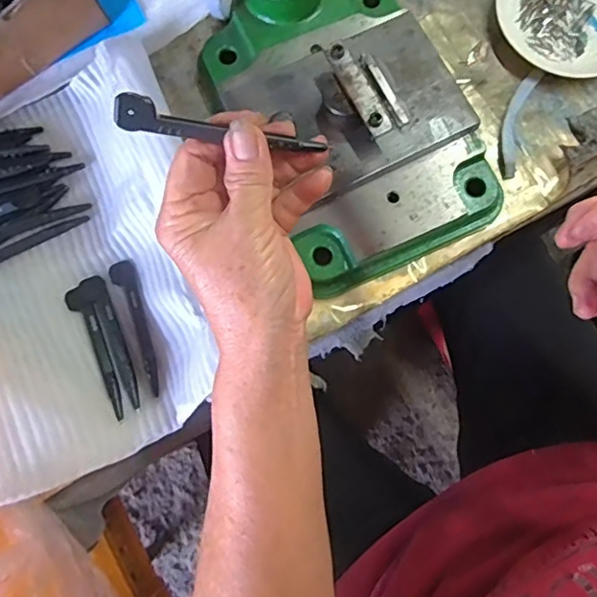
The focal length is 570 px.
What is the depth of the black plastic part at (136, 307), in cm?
39.6
